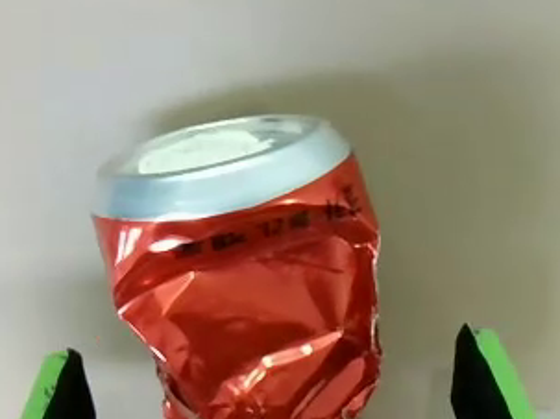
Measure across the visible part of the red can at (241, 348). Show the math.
Physical size: about 4.2 cm
Endpoints: (152, 354), (377, 341)
Apparent size = sqrt((377 - 152)^2 + (354 - 341)^2) = 225 px
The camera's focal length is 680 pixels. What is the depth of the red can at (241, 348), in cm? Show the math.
Depth = focal length * physical size / apparent size = 680 * 4.2 / 225 = 12.7 cm
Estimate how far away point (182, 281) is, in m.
0.118
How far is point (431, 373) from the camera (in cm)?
17.0
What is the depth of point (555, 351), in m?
0.165
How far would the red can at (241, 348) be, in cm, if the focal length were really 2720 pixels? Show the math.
Depth = focal length * physical size / apparent size = 2720 * 4.2 / 225 = 50.8 cm
